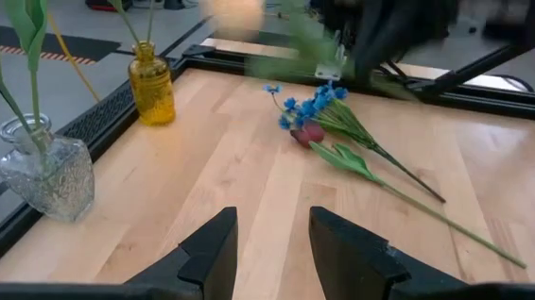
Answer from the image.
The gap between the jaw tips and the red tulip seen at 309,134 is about 0.387 metres.
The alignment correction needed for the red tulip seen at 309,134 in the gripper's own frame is 0.087 metres to the right and 0.052 metres down.
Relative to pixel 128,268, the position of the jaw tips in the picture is higher.
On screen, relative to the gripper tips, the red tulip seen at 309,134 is higher.
